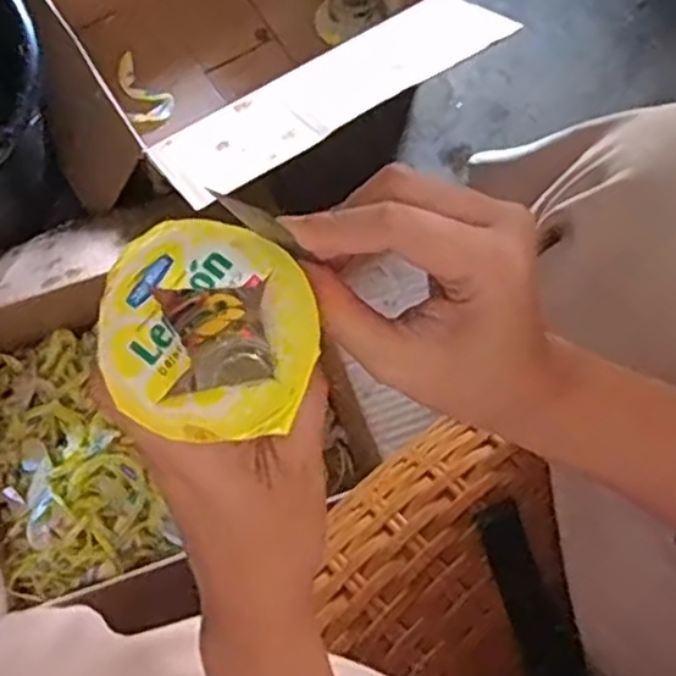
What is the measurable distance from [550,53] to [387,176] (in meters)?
0.715

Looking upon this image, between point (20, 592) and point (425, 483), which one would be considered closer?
point (425, 483)

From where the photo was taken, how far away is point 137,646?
35.5 centimetres

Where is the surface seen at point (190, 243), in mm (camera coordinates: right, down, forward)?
(-50, -32, 265)

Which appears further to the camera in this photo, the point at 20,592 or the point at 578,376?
the point at 20,592

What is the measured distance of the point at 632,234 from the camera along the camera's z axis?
1.328 ft

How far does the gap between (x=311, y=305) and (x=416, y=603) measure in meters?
0.235

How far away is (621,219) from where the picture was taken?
404mm

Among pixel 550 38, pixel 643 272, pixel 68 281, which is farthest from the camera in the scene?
pixel 550 38

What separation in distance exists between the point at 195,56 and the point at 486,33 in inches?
13.37

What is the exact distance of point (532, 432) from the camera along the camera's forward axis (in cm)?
29.7

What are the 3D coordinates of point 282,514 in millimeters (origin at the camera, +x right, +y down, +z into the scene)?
(-20, 61, 280)

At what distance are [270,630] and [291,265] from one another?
0.420 ft

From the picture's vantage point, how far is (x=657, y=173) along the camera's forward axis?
388mm

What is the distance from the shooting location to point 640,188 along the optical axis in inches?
15.48

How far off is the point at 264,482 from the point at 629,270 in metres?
0.234

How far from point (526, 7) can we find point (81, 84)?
50.3cm

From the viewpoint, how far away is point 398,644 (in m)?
0.430

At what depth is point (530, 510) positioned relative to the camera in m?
0.450

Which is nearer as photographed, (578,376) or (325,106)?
(578,376)

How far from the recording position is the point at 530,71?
87.7cm

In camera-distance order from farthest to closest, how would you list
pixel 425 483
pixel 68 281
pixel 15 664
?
pixel 68 281 → pixel 425 483 → pixel 15 664

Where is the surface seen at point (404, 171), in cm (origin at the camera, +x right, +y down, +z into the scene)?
(2.1, -5.4, 25.5)
